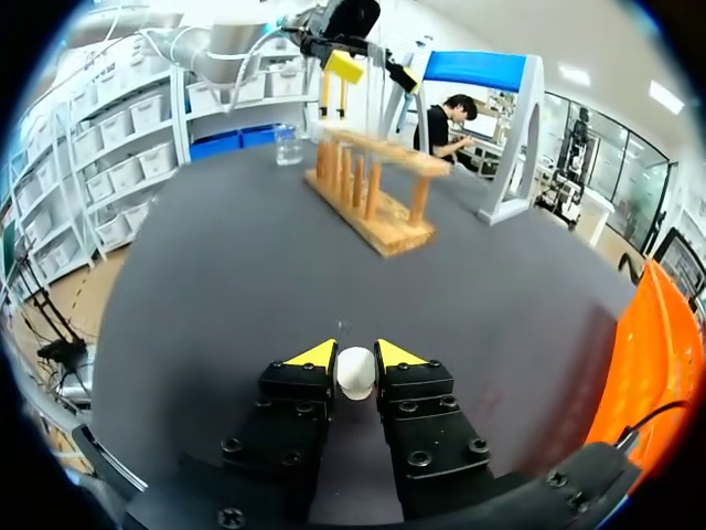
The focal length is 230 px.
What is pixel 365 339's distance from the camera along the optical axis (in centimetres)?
14.9

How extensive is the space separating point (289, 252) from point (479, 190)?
1.231 feet

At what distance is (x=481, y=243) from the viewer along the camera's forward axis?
248mm

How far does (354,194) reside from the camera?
0.832 feet

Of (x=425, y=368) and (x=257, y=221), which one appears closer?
(x=425, y=368)

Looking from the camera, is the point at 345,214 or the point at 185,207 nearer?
the point at 345,214

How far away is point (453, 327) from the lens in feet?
0.513

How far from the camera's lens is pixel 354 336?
0.150 meters

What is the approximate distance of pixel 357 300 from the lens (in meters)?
0.176

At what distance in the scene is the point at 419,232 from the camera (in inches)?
9.05

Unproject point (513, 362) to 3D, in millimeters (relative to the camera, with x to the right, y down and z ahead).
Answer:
(113, 76, 128)

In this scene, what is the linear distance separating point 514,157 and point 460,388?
28.4 cm

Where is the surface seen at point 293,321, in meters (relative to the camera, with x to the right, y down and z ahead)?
(-0.045, 0.045, 0.157)

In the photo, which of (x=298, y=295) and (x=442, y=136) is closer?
(x=298, y=295)

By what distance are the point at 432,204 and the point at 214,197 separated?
0.349 meters

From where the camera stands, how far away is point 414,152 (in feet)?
0.714

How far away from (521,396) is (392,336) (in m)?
0.105
